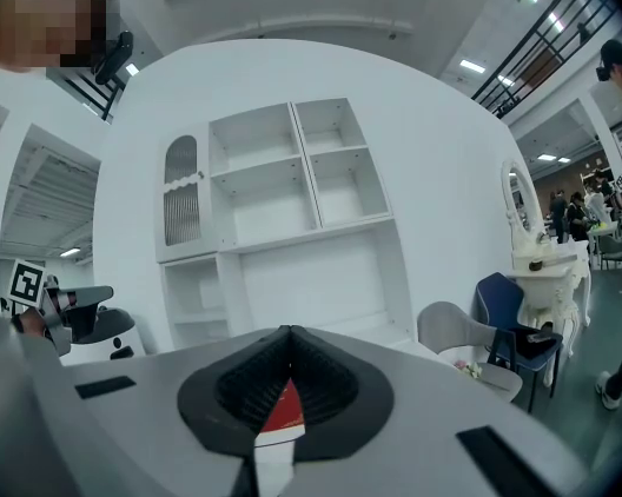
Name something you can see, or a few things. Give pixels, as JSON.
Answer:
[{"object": "red book", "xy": [284, 406]}]

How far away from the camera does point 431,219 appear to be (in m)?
0.946

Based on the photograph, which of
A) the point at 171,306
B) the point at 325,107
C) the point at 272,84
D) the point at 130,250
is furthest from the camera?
the point at 272,84

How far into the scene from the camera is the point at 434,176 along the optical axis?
0.967 meters

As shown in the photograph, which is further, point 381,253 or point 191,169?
point 381,253

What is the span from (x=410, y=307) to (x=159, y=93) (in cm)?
232.6

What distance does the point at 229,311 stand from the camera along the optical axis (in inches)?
24.25

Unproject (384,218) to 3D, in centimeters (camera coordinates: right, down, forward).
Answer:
(28.8, -11.4, 67.0)

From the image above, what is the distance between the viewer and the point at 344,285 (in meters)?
0.888

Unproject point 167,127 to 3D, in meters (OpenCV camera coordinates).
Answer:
(-1.016, -0.874, 0.875)

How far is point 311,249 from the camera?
88.9 centimetres

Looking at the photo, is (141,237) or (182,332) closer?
(182,332)

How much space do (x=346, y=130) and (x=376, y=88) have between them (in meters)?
0.637

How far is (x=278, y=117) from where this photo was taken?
760 millimetres

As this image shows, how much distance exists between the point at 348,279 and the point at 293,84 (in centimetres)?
133.1

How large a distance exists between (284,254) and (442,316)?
93.3 centimetres

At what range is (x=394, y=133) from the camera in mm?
969

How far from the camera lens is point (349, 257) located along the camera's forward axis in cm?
89.8
